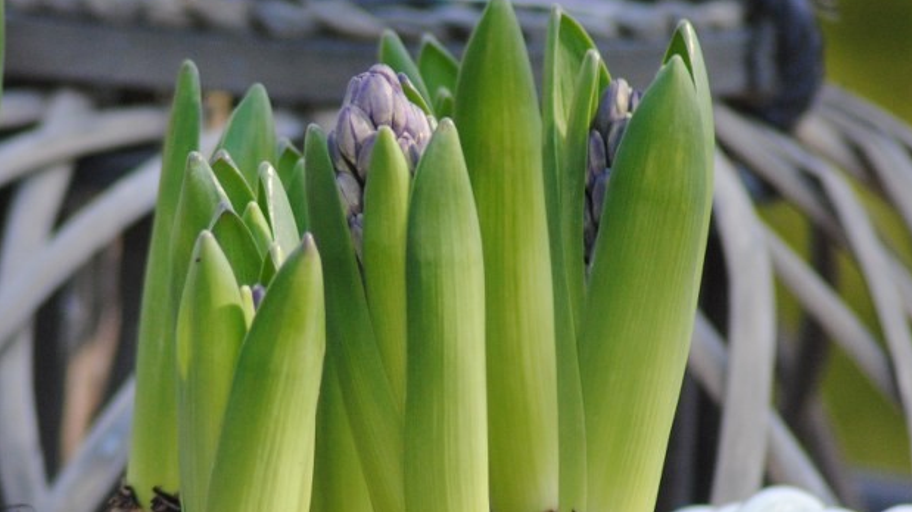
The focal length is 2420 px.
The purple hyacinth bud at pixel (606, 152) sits 51.0 cm from the camera.
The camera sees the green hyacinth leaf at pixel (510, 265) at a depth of 49.7 cm.
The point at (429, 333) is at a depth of 46.4 cm.
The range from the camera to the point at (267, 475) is 46.1 cm.
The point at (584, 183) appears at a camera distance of 51.8 cm.
